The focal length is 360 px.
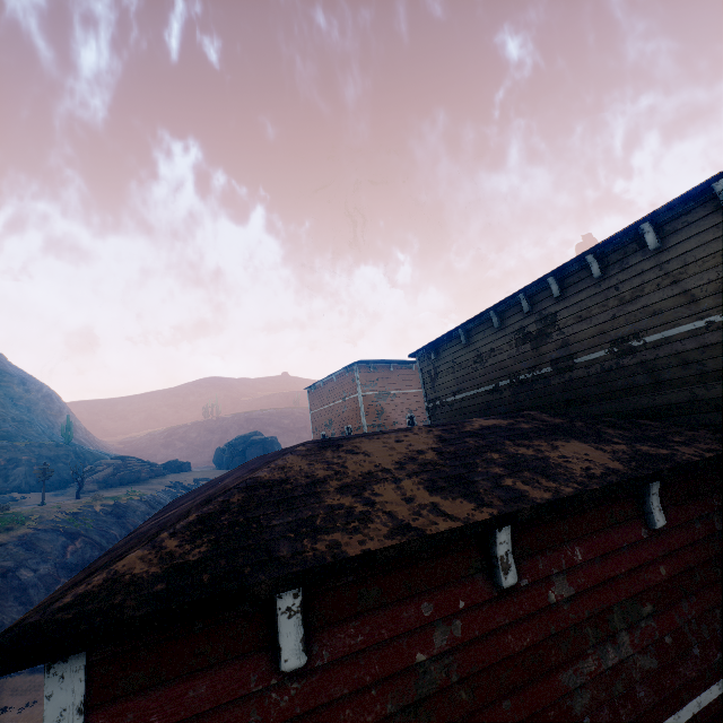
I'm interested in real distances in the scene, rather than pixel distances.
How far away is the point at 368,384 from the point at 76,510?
80.6 ft

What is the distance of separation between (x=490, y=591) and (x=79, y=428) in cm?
8991

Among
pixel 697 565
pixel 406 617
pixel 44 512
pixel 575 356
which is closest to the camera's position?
pixel 406 617

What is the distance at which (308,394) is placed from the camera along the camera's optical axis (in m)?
30.8

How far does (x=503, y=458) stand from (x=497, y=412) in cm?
678

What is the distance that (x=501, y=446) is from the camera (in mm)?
4500

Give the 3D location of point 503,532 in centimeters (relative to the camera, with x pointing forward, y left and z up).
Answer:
(297, -116, -141)

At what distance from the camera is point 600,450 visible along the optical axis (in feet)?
14.3

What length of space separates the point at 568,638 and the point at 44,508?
3617 centimetres

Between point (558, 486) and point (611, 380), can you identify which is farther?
point (611, 380)

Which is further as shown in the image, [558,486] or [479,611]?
[558,486]

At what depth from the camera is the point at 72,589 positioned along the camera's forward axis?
220 cm

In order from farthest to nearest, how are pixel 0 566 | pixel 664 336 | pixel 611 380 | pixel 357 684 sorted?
pixel 0 566 → pixel 611 380 → pixel 664 336 → pixel 357 684

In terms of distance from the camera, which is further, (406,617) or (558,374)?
(558,374)

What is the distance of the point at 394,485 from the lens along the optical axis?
3.43 metres

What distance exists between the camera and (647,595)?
3.59 meters

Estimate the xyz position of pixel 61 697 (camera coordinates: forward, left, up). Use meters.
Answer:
(1.88, 1.56, -1.74)

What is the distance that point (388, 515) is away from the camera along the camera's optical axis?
288cm

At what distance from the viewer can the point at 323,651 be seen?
240 cm

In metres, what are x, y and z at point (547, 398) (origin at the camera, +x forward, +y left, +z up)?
(8.95, -4.60, -0.91)

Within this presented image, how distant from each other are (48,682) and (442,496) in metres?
2.73

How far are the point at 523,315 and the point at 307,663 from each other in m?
9.07

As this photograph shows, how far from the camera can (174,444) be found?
7912cm
